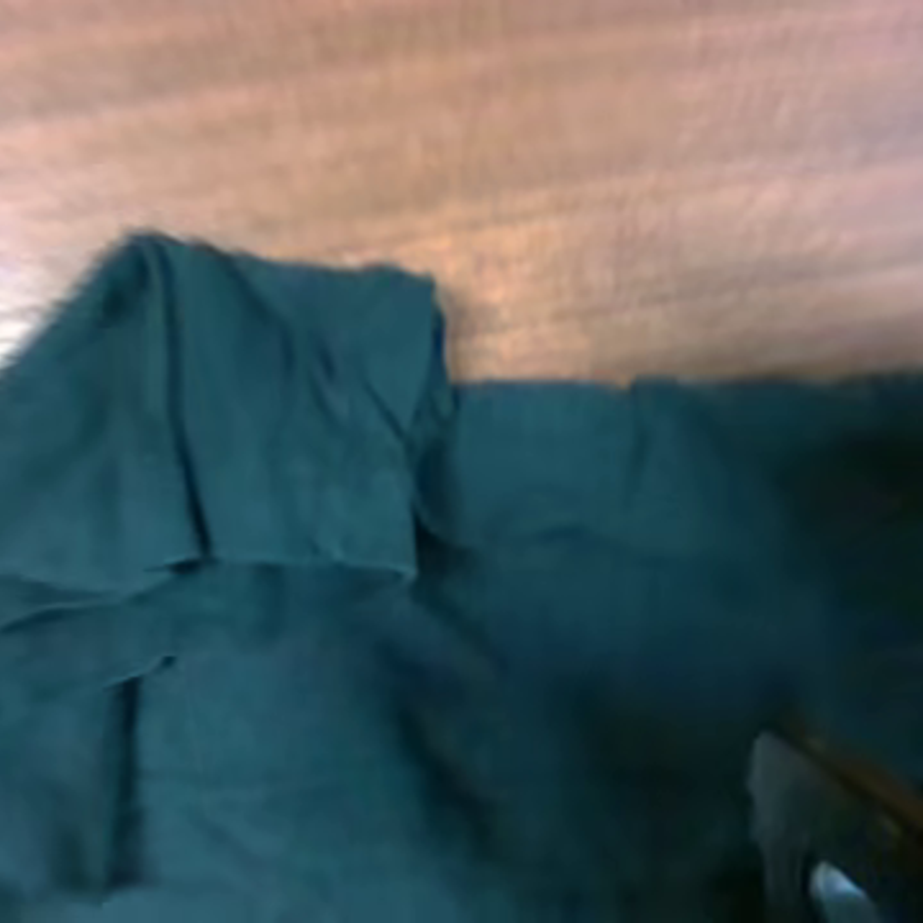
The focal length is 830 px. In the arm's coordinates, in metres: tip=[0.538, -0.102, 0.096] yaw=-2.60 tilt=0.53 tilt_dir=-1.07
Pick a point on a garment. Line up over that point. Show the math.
Garment: pixel (344, 631)
Going straight down, the gripper lands at: (334, 637)
Gap right in the image ≈ 0.002 m
Gap up in the image ≈ 0.001 m
Image right, in the arm's axes = (cos(yaw), sin(yaw)) = (cos(-2.60), sin(-2.60)) = (-0.857, -0.516)
Image up, in the arm's axes = (-sin(yaw), cos(yaw)) = (0.516, -0.857)
Move = gap right × image right + gap up × image up = 0.002 × (-0.857, -0.516) + 0.001 × (0.516, -0.857) = (-0.001, -0.002) m
Target = tip + move = (0.538, -0.102) + (-0.001, -0.002) = (0.537, -0.104) m
Distance to move = √((-0.001)² + (-0.002)²) = 0.002 m
Already lined up (within 0.02 m)? 0.002 < 0.02, so yes
